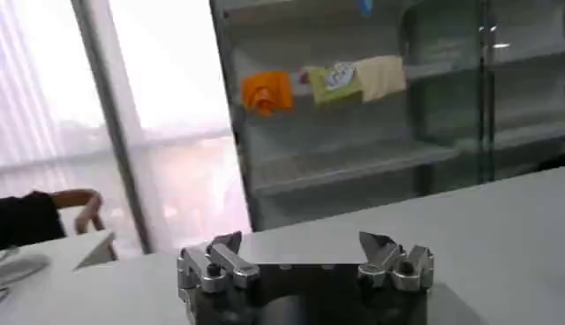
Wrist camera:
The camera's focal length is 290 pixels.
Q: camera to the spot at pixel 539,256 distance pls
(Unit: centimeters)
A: About 40.6 cm.
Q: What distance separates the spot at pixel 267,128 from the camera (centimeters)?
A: About 149.8 cm.
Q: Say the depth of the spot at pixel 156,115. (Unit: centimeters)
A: About 164.5 cm.
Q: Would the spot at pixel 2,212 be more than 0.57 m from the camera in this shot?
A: Yes.
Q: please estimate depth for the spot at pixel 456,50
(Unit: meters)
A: About 1.180 m.
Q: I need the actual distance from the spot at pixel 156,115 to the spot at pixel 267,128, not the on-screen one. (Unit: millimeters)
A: About 662 mm.
